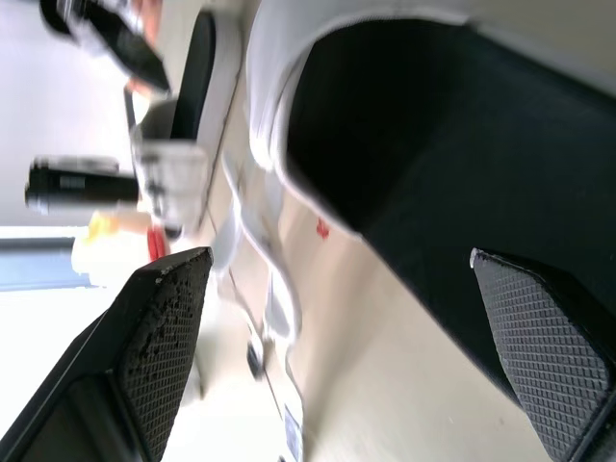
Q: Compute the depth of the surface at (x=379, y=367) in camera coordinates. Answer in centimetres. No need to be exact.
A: 16 cm
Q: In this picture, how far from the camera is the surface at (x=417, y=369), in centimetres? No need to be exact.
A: 14 cm
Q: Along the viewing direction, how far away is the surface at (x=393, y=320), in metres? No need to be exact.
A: 0.15 m
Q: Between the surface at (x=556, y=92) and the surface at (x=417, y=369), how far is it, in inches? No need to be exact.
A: 4 in
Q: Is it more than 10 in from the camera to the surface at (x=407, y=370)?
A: nope
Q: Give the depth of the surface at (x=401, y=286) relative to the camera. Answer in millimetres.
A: 149 mm
